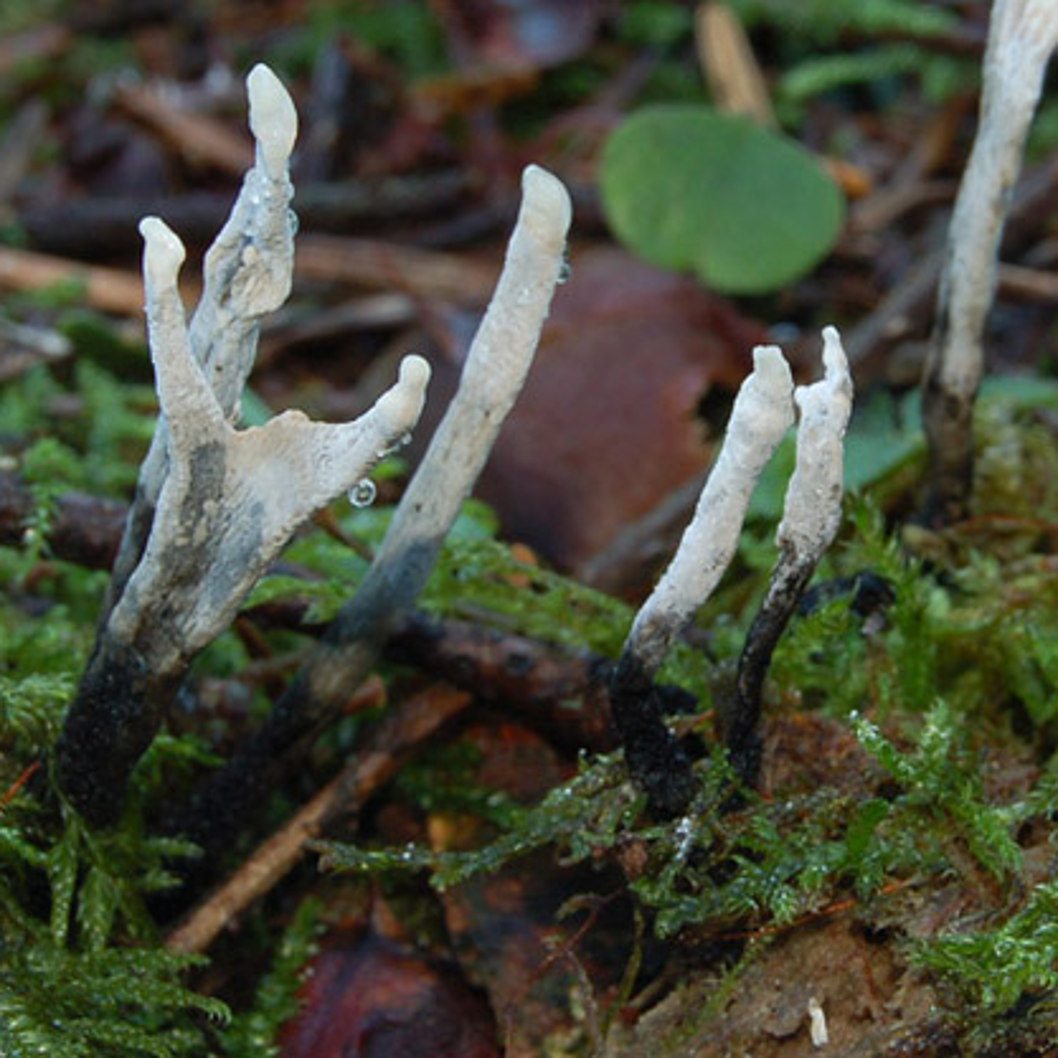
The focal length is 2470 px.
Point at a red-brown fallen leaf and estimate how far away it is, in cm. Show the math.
Position in the image: (612, 404)
Edge pixels: (531, 544), (686, 280)
Size in pixels = √((686 − 531)² + (544 − 280)²) = 306 px
True size ≈ 2.0 cm
Distance = focal length × true size / size in pixels = 2470 × 2.0 / 306 = 16.1 cm
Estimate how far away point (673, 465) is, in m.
0.160
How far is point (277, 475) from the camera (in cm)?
11.7
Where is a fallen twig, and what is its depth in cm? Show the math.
Position in the image: (320, 815)
Edge pixels: (173, 950), (452, 688)
Size in pixels = √((452 − 173)² + (950 − 688)²) = 383 px
True size ≈ 2.1 cm
Distance = focal length × true size / size in pixels = 2470 × 2.1 / 383 = 13.5 cm
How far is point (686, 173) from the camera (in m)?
0.182
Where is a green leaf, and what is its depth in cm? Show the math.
Position in the image: (716, 199)
Edge pixels: (602, 156), (833, 239)
Size in pixels = √((833 − 602)² + (239 − 156)²) = 245 px
True size ≈ 1.8 cm
Distance = focal length × true size / size in pixels = 2470 × 1.8 / 245 = 18.1 cm
